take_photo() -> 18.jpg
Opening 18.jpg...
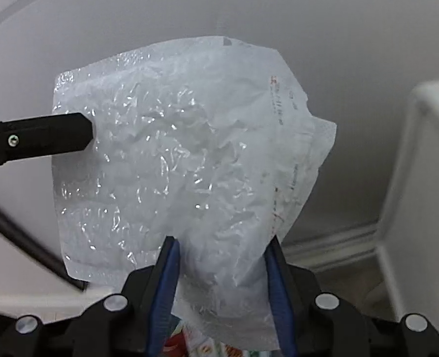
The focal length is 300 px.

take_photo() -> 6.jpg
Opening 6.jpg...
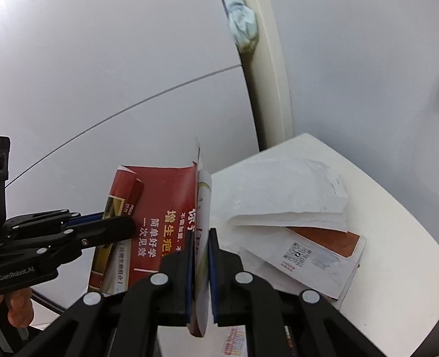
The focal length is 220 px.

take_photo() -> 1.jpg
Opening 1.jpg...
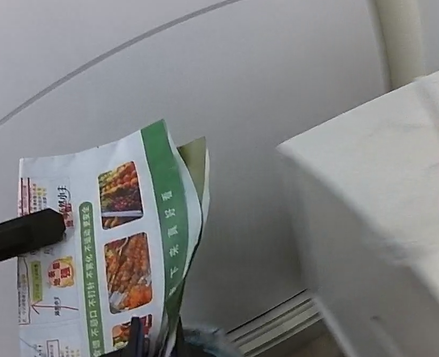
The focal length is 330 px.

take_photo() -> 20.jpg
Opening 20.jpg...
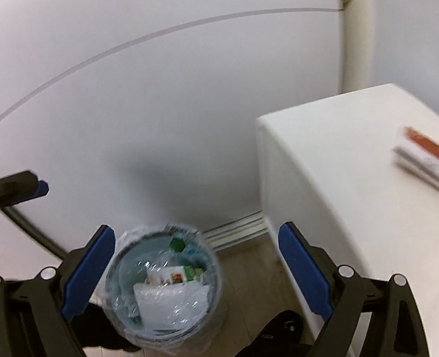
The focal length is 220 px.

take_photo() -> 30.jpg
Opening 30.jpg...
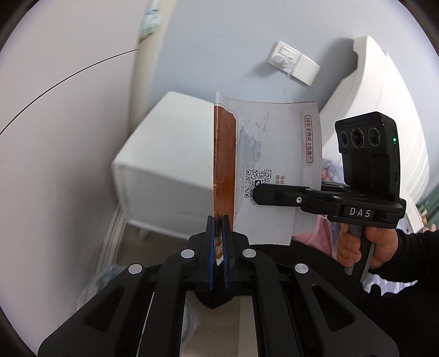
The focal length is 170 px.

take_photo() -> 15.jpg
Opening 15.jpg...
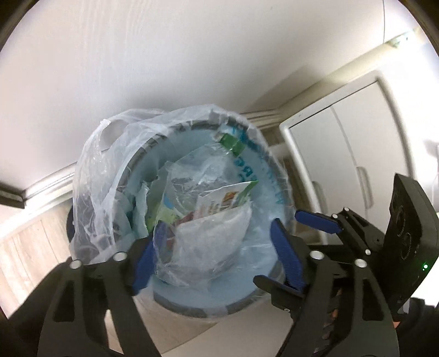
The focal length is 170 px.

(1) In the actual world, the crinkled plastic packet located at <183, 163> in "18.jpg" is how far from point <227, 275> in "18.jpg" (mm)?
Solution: about 51 mm
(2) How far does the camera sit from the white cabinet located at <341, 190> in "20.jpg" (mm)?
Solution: about 211 mm
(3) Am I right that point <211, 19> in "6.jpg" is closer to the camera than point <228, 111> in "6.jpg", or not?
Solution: yes
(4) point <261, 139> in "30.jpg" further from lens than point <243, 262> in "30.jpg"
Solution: yes
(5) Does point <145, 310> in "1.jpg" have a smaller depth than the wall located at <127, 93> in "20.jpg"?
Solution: yes
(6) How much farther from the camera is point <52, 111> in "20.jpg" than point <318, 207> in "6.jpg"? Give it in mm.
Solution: 52 mm
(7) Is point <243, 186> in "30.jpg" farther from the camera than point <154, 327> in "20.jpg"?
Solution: no
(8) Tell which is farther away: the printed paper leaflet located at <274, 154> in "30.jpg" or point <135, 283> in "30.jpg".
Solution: the printed paper leaflet located at <274, 154> in "30.jpg"
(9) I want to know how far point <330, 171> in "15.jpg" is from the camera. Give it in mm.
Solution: about 318 mm
